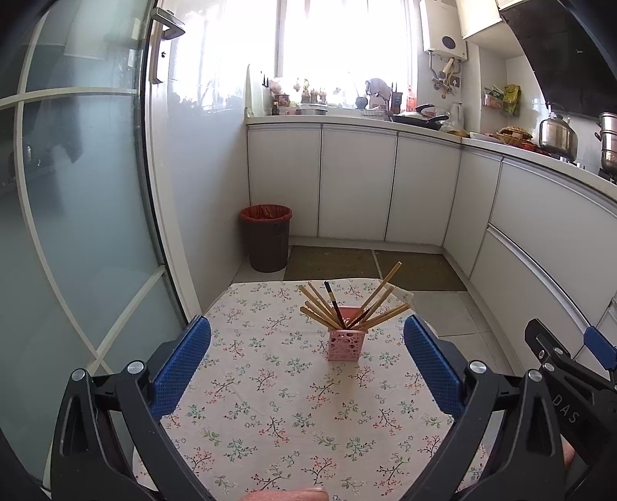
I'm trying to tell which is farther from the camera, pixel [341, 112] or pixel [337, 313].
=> Pixel [341, 112].
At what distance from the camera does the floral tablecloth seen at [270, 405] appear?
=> Approximately 37.4 cm.
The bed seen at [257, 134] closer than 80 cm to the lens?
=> No bed in this image.
